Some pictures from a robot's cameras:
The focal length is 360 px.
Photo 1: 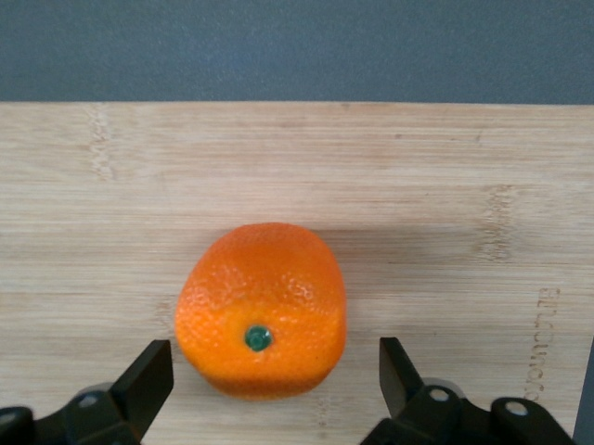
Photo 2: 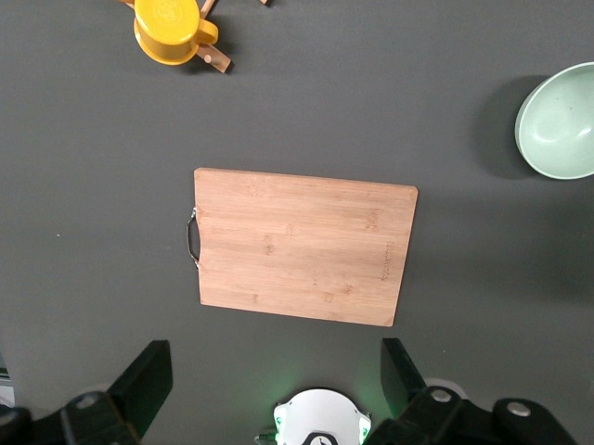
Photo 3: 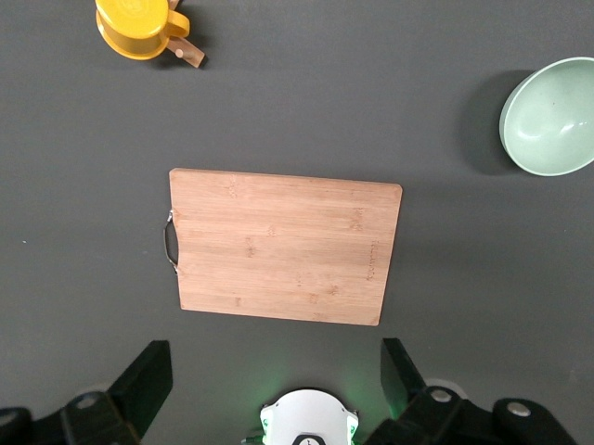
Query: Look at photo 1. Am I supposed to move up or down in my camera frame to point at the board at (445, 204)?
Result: up
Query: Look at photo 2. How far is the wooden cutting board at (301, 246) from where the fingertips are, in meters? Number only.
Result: 0.40
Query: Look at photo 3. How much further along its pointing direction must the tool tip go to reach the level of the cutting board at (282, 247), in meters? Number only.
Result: 0.38
